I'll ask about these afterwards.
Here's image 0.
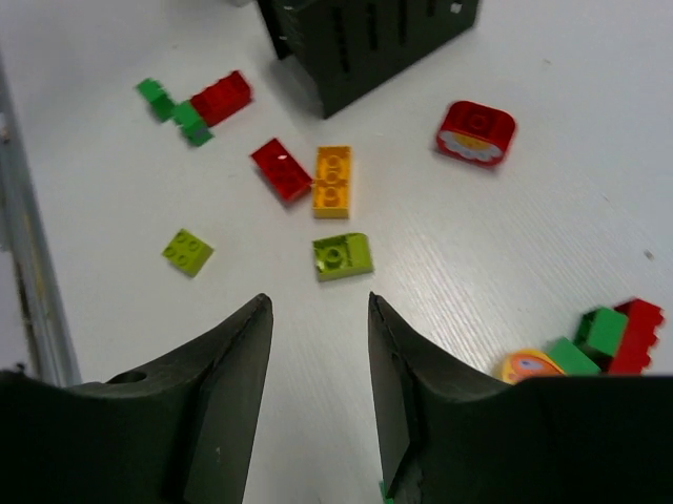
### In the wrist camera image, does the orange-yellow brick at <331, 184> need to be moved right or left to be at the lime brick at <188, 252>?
left

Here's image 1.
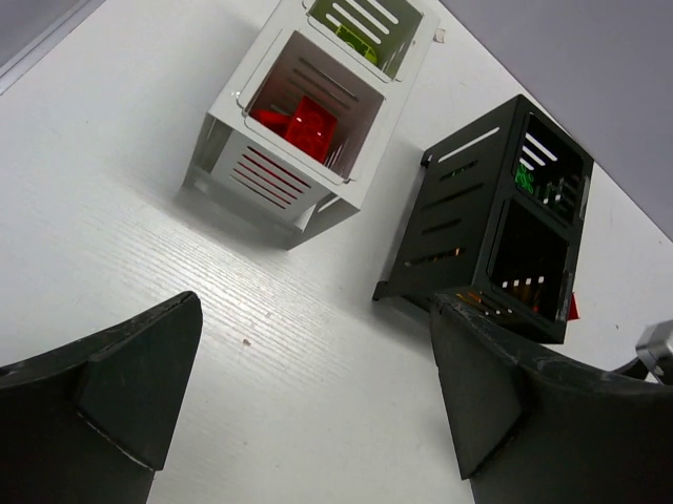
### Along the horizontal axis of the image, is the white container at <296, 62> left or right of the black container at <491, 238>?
left

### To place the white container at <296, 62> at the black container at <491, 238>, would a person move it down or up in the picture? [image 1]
down

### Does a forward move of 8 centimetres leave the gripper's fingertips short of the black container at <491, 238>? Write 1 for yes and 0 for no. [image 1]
1

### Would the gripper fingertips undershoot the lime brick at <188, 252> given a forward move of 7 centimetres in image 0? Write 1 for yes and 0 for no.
1

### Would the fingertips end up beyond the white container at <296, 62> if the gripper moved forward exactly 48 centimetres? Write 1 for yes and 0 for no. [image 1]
1

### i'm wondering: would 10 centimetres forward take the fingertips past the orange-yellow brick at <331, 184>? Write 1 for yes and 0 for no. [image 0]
0

